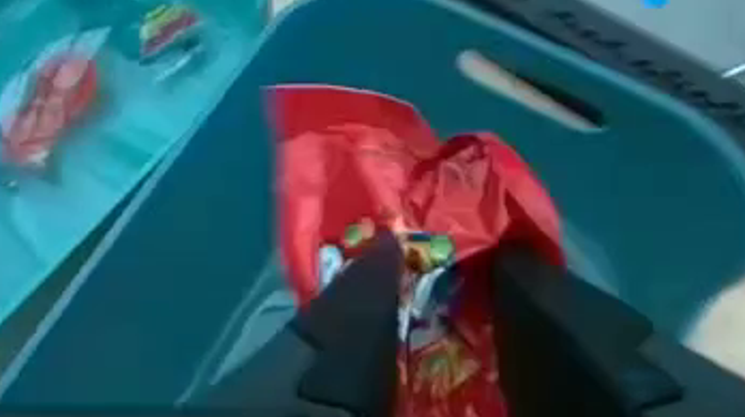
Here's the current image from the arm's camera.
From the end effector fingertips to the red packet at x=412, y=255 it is 0.010 m.
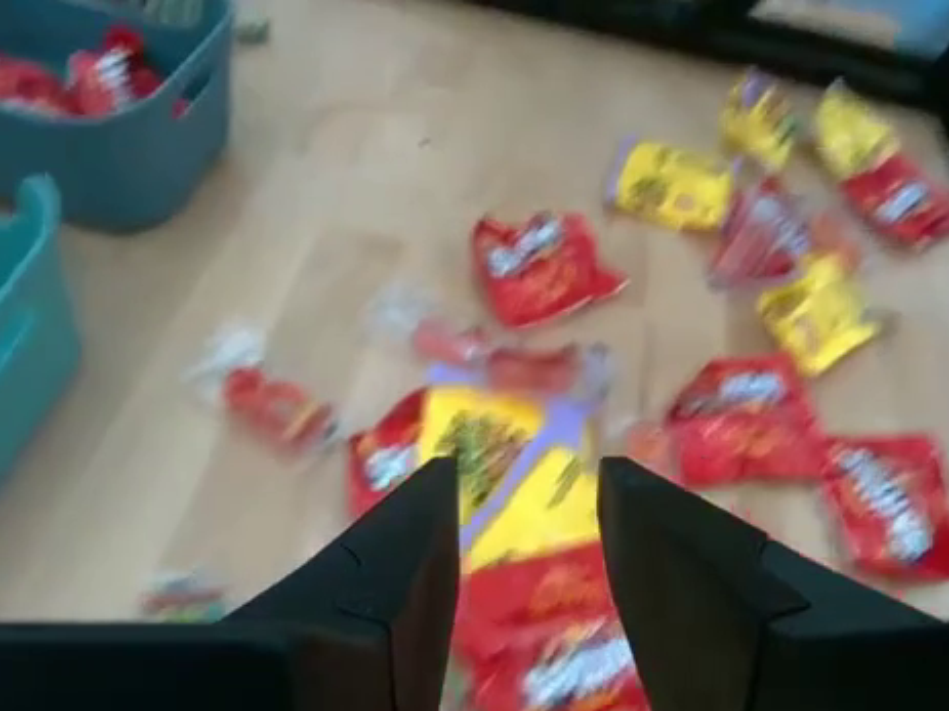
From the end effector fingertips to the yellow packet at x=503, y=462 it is 0.178 m.
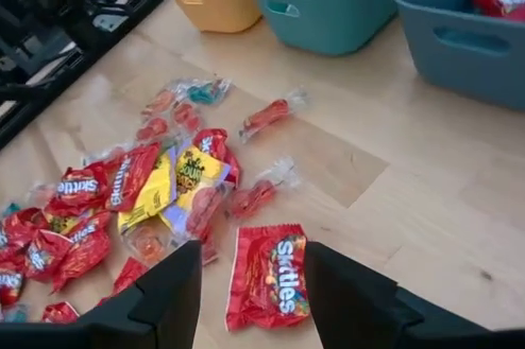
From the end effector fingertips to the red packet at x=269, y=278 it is 0.144 m.
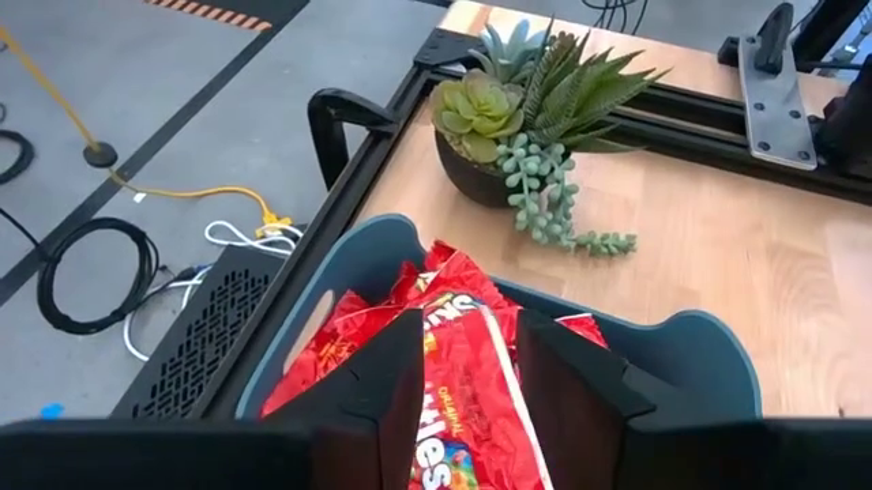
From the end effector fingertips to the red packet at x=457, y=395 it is 0.065 m.
